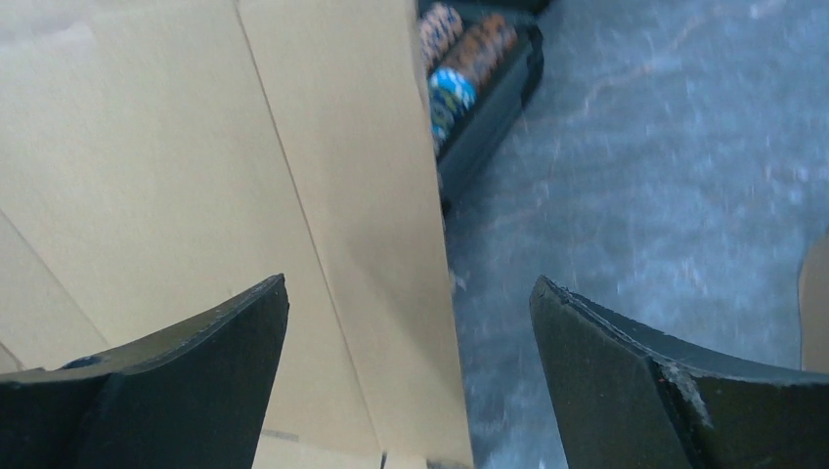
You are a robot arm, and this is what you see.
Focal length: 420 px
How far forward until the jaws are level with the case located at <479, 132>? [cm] ~17.9cm
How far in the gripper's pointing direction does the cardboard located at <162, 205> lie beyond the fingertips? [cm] ~4.9cm
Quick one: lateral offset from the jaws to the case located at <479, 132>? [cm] Right by 5.2cm
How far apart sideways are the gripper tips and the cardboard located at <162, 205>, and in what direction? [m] Left by 0.111m
